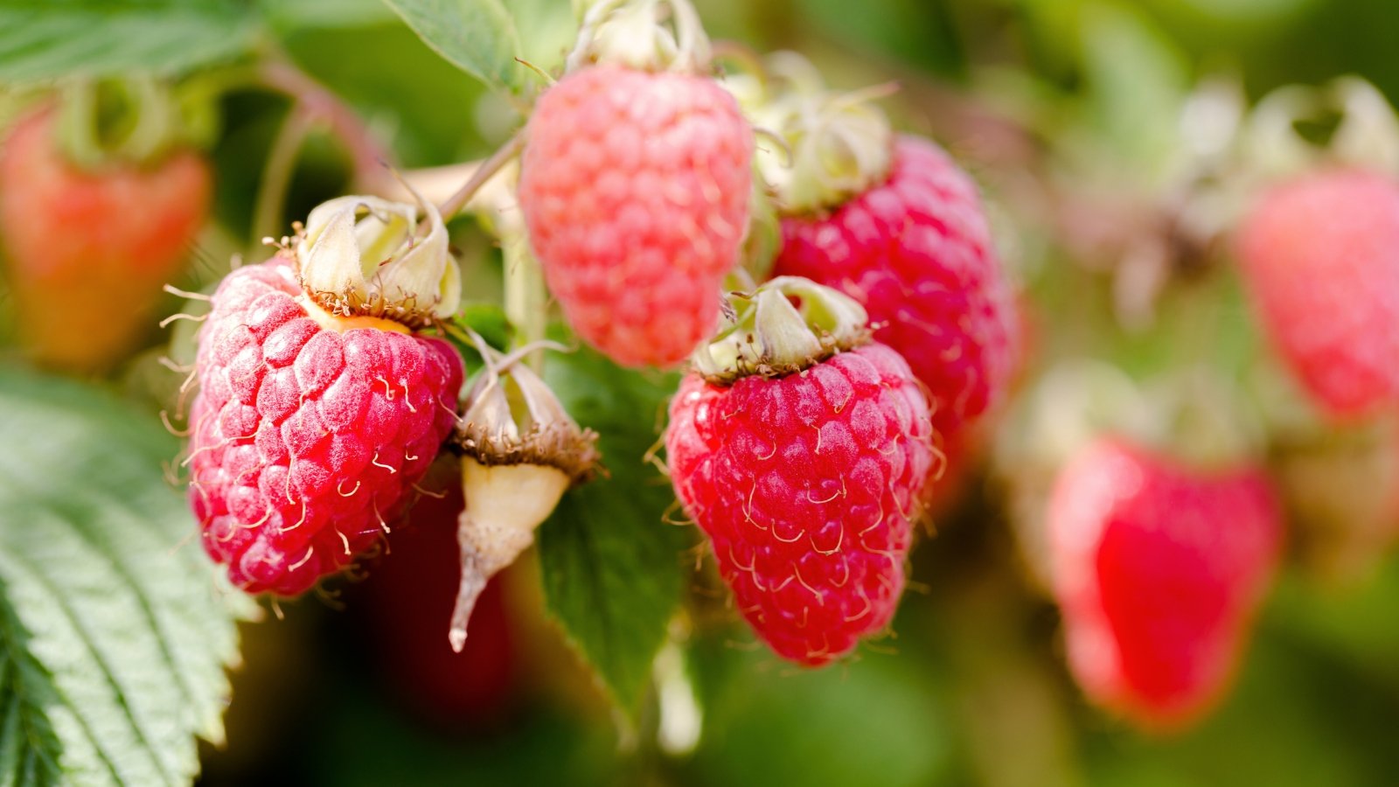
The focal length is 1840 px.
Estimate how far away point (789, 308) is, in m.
0.128
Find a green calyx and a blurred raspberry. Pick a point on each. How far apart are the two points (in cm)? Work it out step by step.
Green calyx: pixel (781, 330), depth ≈ 12.8 cm
Blurred raspberry: pixel (636, 206), depth ≈ 12.1 cm
Offset in the image plane ≈ 1.3 cm
Depth offset = 12.8 - 12.1 = 0.7 cm
Straight-line distance = √(offset in the image plane² + depth offset²) = √(1.3² + 0.7²) = 1.5 cm
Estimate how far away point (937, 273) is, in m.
0.144
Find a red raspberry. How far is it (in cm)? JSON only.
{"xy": [307, 428], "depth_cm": 12.0}
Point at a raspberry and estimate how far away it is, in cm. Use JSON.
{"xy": [806, 491], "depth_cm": 12.6}
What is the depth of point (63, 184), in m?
0.166
